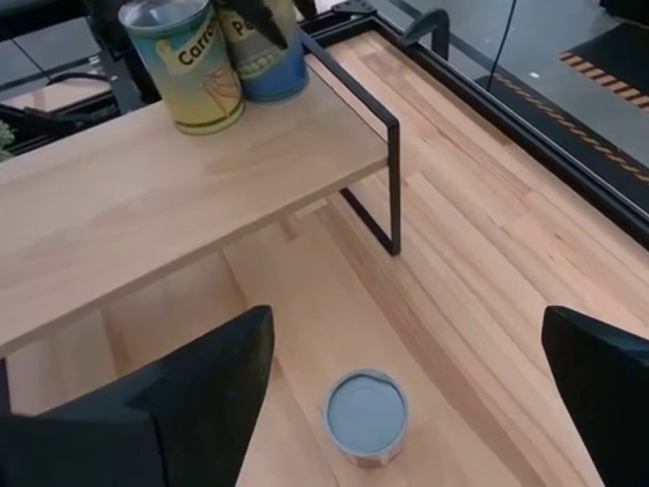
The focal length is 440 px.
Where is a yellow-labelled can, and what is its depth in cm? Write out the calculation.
Location: (189, 65)
Edge pixels: (153, 78), (224, 41)
Apparent span = √((224 − 153)² + (78 − 41)²) = 80 px
Actual span ≈ 6.4 cm
Depth = focal length × actual span ÷ apparent span = 440 × 6.4 ÷ 80 = 35.2 cm
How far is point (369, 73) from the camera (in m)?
0.69
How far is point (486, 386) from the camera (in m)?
0.39
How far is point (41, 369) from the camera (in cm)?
42.7
